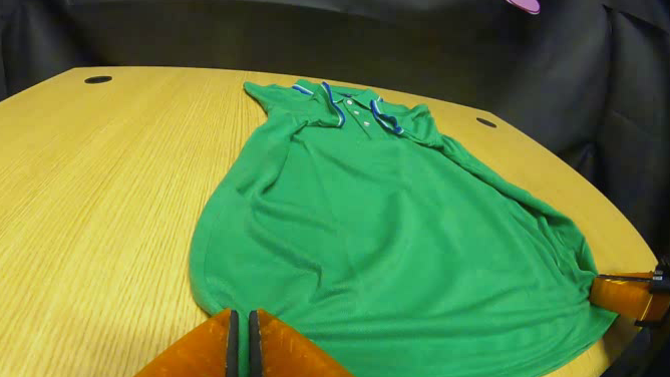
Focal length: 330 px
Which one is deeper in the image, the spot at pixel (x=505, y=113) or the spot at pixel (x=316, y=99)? spot at pixel (x=505, y=113)
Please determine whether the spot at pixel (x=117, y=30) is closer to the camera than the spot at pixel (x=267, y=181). no
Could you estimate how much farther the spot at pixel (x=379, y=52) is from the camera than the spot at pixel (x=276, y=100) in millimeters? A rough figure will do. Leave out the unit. 234
